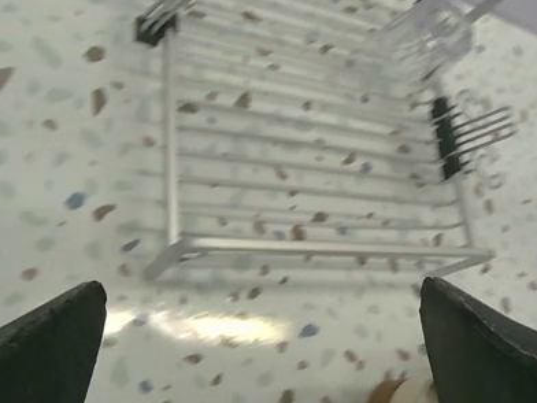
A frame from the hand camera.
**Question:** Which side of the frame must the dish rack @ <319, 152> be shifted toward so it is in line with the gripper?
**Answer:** left

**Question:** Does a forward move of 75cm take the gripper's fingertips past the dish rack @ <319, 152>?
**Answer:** yes

